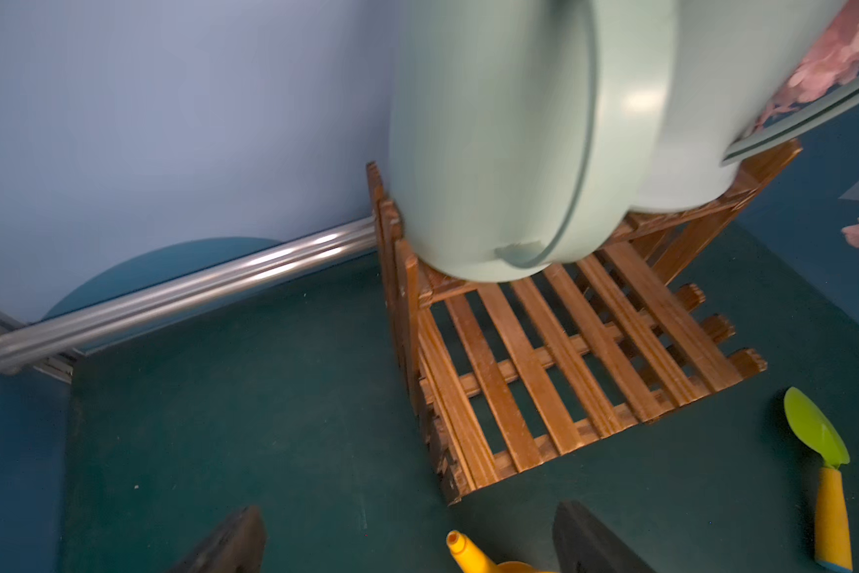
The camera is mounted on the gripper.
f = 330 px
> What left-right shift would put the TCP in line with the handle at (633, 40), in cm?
right by 6.9cm
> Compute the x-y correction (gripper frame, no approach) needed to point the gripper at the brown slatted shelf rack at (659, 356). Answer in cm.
right by 24.5cm, then down by 9.4cm
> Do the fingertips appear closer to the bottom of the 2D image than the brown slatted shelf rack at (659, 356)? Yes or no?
yes
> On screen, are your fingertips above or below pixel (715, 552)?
above
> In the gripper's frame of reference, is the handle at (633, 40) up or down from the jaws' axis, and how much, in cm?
up by 11.2cm
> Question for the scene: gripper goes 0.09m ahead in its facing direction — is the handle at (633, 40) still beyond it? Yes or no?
no
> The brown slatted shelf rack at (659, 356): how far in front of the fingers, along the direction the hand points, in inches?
8.2in
